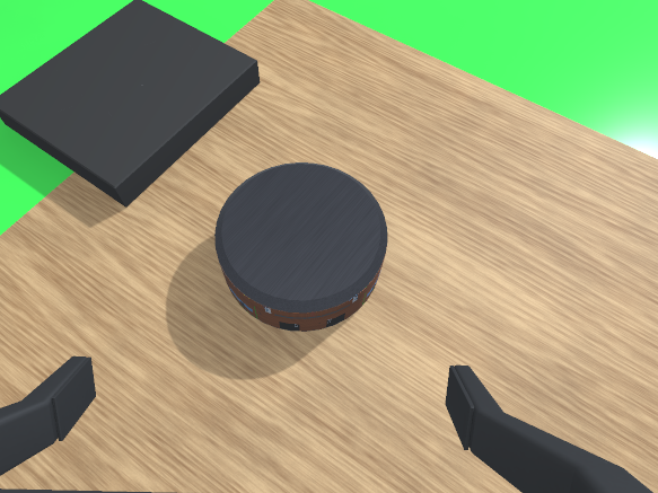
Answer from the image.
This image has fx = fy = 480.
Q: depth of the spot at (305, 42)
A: 349 mm
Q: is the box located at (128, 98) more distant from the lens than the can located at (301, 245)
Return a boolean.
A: true
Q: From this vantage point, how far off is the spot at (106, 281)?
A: 254 mm
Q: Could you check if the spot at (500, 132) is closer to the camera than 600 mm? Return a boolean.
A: true
